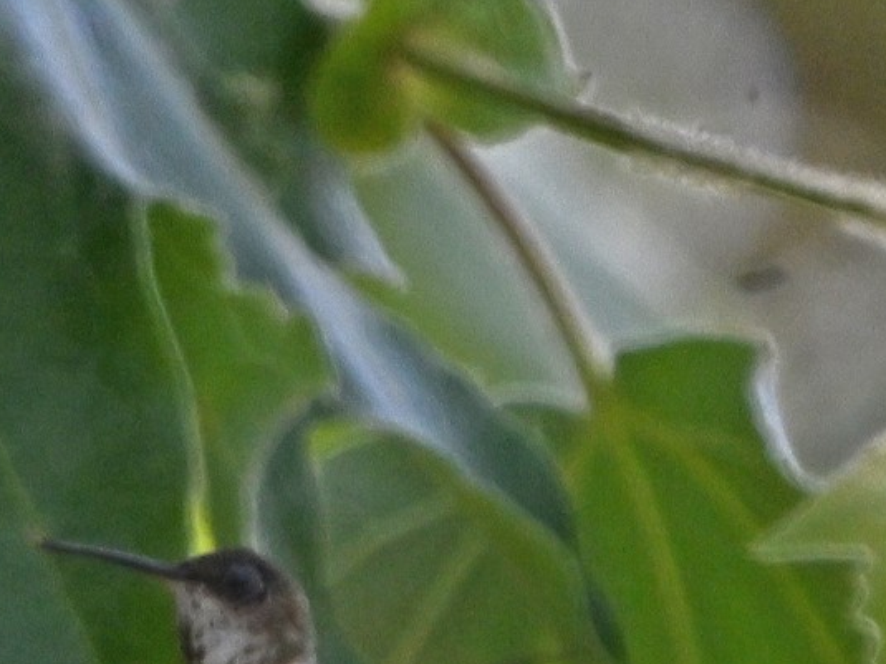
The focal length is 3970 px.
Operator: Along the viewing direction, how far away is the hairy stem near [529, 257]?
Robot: ~50.8 cm
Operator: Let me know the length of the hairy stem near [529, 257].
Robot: ~3.9 cm
